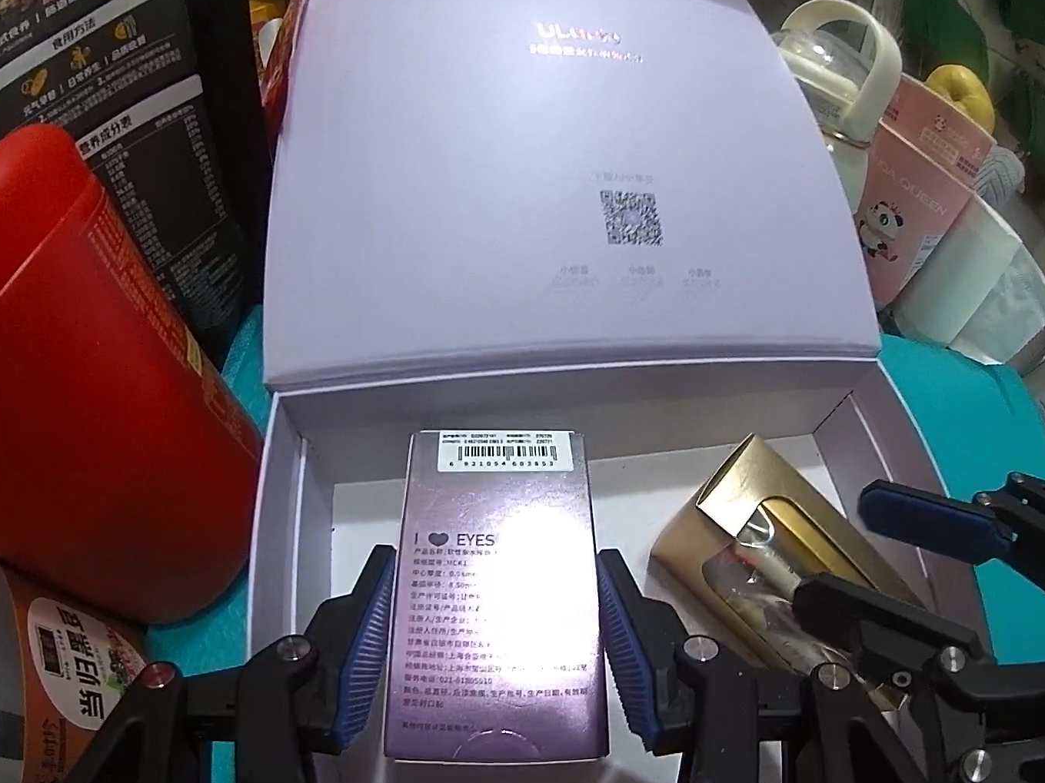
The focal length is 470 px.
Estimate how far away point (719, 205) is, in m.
0.133
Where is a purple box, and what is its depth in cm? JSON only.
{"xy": [495, 673], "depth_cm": 9.4}
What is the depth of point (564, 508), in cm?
11.9
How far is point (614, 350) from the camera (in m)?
0.129
